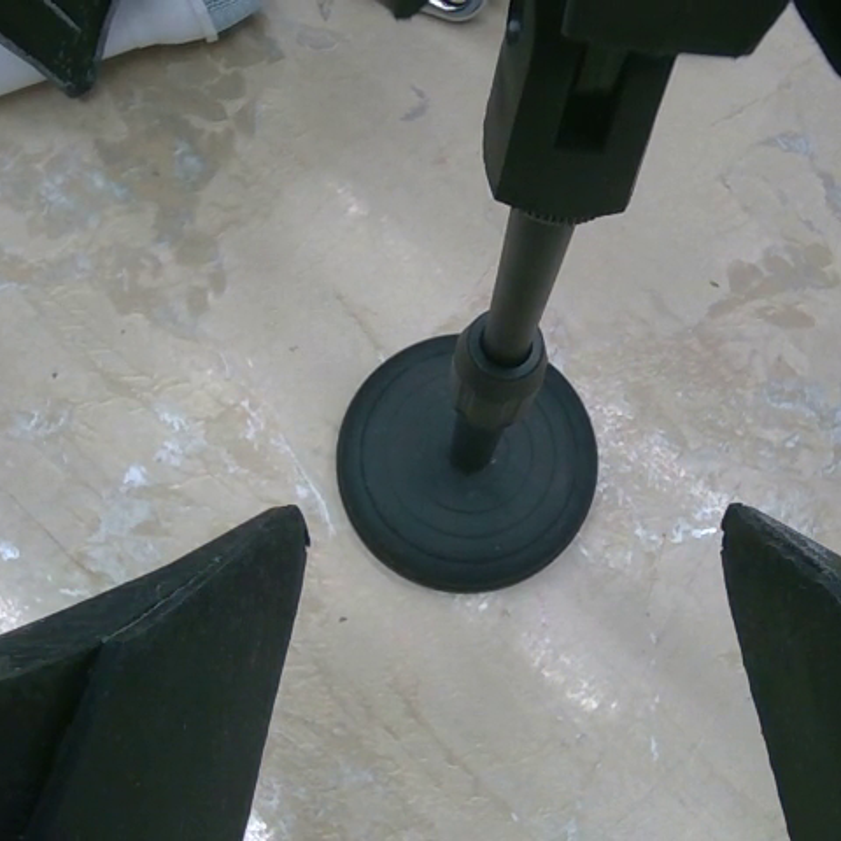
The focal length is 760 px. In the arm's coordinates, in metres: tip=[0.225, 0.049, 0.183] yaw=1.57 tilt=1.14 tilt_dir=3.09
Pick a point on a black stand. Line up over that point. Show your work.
Black stand: pixel (451, 517)
Where the gripper would land: (463, 627)
Gap right in the image ≈ -0.007 m
Gap up in the image ≈ 0.042 m
Image right, in the arm's axes = (cos(yaw), sin(yaw)) = (cos(1.57), sin(1.57)) = (0.001, 1.000)
Image up, in the arm's axes = (-sin(yaw), cos(yaw)) = (-1.000, 0.001)
Move = gap right · image right + gap up · image up = -0.007 · (0.001, 1.000) + 0.042 · (-1.000, 0.001) = (-0.042, -0.007) m
Target = tip + move = (0.225, 0.049) + (-0.042, -0.007) = (0.183, 0.042) m
Length of the move = √((-0.042)² + (-0.007)²) = 0.043 m
Lined up already (within 0.02 m)? 0.043 ≥ 0.02, so no
